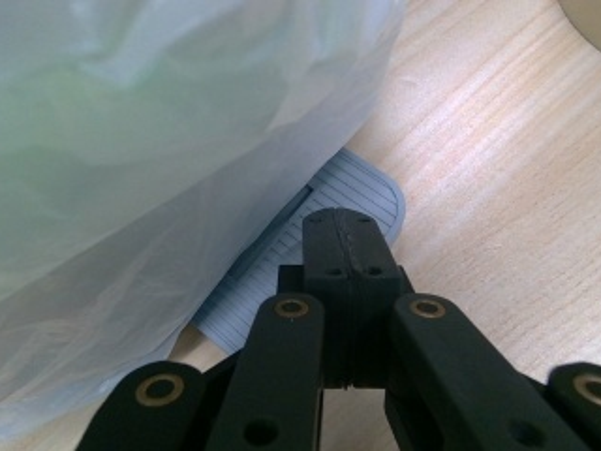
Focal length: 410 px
how far past the surface at (391, 329) is the surface at (596, 209), depth-wise
Use cm. About 4.2 centimetres
how far past the surface at (455, 309) is the surface at (419, 247), depth-wise
Use cm. About 5.2 centimetres
how far past the surface at (367, 252) is the surface at (359, 136), depth-wise
Use cm. About 5.5 centimetres
From this vantage point, how far off is the surface at (372, 331), in cm? About 7.6 centimetres
how far is the surface at (419, 247) from the surface at (596, 209) in real life
Use cm. About 4.9 centimetres
So how far is the surface at (391, 329) from the surface at (372, 331), in cm? About 0.7 centimetres
Any idea how far the surface at (359, 136) is from the surface at (367, 252), in cm? About 6.6 centimetres
